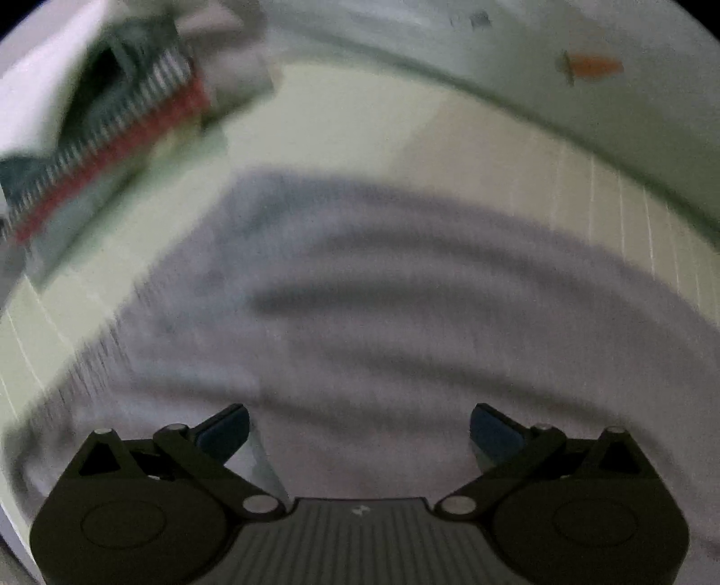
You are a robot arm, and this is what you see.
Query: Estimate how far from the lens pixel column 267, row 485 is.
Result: 0.161 m from the camera.
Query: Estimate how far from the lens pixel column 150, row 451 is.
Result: 0.075 m from the camera.
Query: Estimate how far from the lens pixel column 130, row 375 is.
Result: 0.190 m from the camera.
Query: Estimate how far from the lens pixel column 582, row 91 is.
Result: 0.225 m from the camera.
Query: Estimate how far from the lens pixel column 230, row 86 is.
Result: 0.283 m from the camera.
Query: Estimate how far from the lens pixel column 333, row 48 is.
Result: 0.354 m from the camera.
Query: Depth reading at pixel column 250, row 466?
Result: The depth is 0.165 m.
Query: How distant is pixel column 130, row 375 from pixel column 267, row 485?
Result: About 0.125 m apart.
